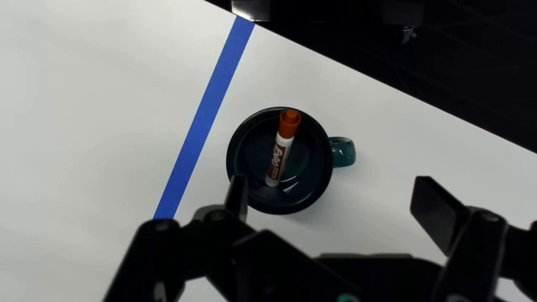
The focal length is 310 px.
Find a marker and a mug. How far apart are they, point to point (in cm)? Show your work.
Marker: pixel (290, 115), depth ~ 27.1 cm
Mug: pixel (321, 153), depth ~ 29.7 cm
Offset across the image ~ 4.6 cm
Depth offset = 29.7 - 27.1 = 2.6 cm
Straight-line distance = sqrt(offset across the image**2 + depth offset**2) = sqrt(4.6**2 + 2.6**2) = 5.3 cm
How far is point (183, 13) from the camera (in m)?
0.362
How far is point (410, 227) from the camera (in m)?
0.401
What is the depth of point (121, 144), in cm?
38.2
